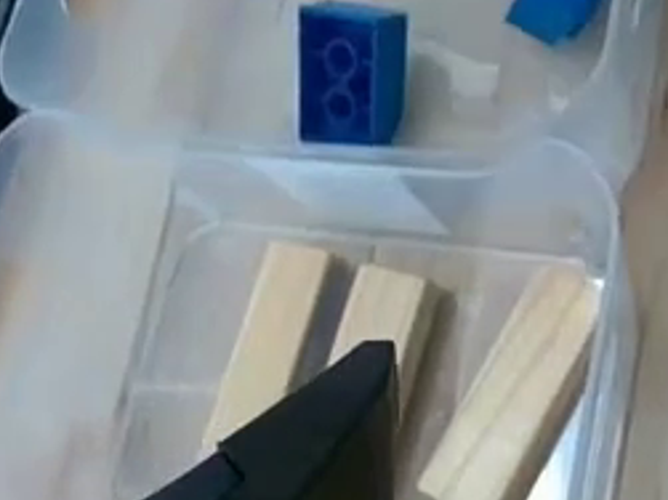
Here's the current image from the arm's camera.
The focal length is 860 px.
what is distance of pixel (373, 450) to the camera
In centimetres, please.
Answer: 8.8 cm
Which sits in front relative to the camera, pixel (262, 121) or pixel (642, 421)?
Answer: Pixel (642, 421)
How far is pixel (27, 408) to pixel (491, 243)? In centimetres, please.
Answer: 19.3 cm
Determine whether pixel (27, 408) is located at a distance greater than 20 cm from the camera.
Answer: Yes
Find the distance between pixel (283, 139) and the camera. In centimetres, please.
Answer: 33.2 cm
